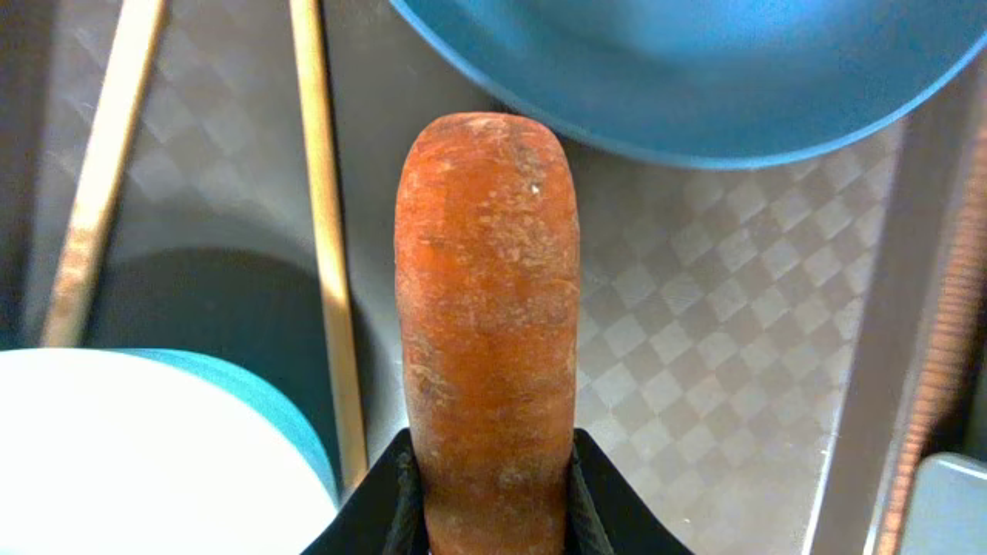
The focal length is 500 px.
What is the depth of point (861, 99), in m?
0.139
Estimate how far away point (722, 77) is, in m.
0.157
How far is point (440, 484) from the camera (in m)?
0.080
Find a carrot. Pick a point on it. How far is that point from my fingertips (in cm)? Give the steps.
Where the fingertips would meet: pixel (492, 455), depth ≈ 9.5 cm
Carrot: pixel (485, 221), depth ≈ 7.2 cm
Forward = object depth − fingertip depth = 7.2 − 9.5 = -2.3 cm
Right of the fingertips ≈ -0.1 cm
Down from the fingertips ≈ -4.2 cm
Total distance = √(forward² + right² + down²) = √((-2.3)² + (-0.1)² + (-4.2)²) = 4.8 cm
